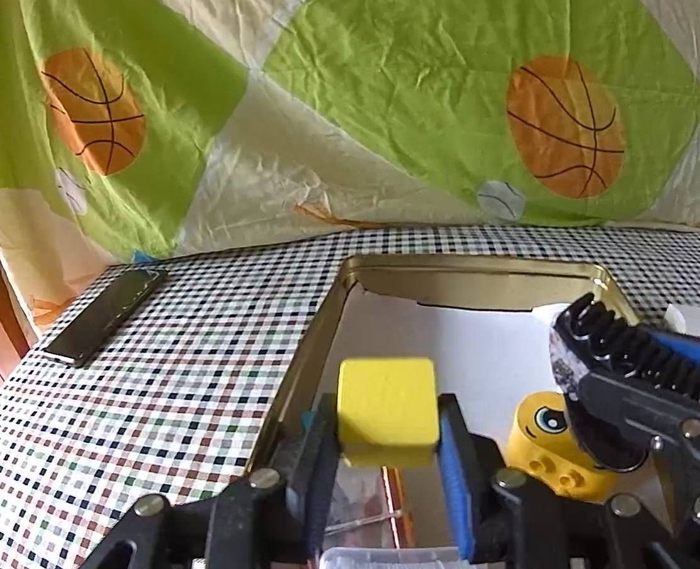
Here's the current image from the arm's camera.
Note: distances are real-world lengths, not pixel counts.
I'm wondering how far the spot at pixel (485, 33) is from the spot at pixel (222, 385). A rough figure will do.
37 centimetres
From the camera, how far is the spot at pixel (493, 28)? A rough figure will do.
29 centimetres
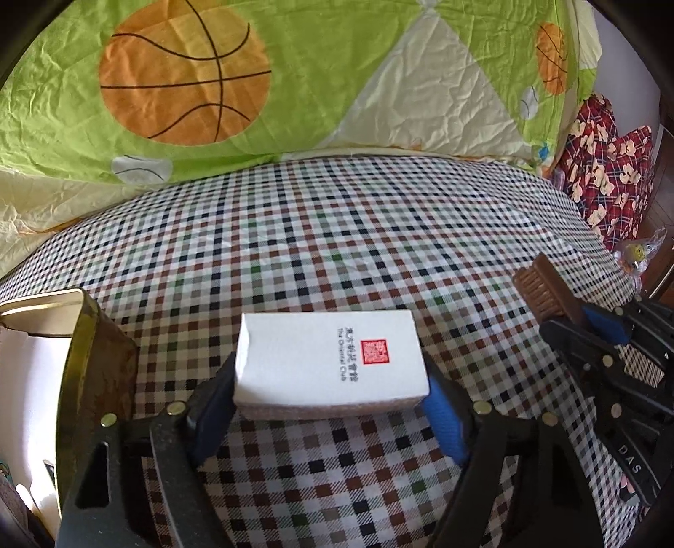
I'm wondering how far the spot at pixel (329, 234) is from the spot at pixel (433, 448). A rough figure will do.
16 centimetres
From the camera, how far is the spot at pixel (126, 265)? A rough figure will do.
16 centimetres
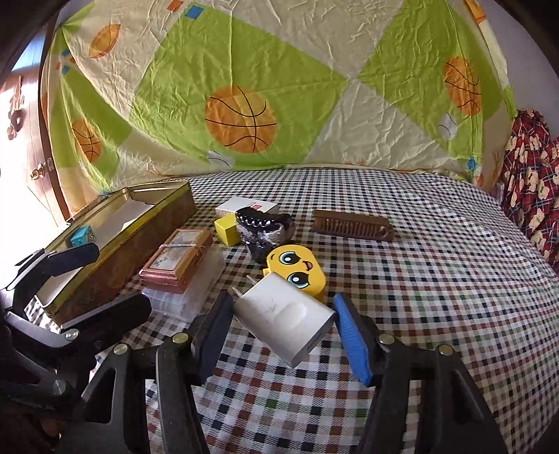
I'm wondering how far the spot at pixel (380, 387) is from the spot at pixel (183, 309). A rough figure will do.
15 centimetres
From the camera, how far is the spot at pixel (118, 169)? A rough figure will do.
47 centimetres
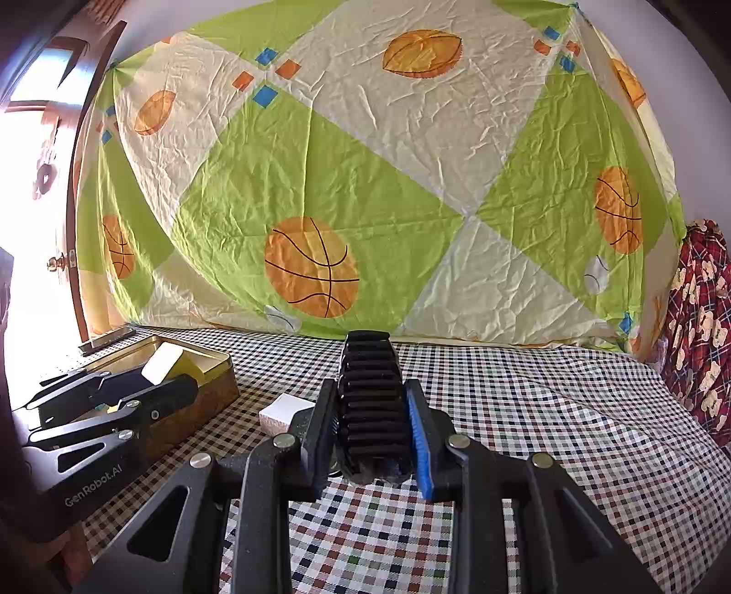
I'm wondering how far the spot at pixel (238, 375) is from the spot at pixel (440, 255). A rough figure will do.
33 centimetres
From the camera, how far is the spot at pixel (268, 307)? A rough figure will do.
46 centimetres
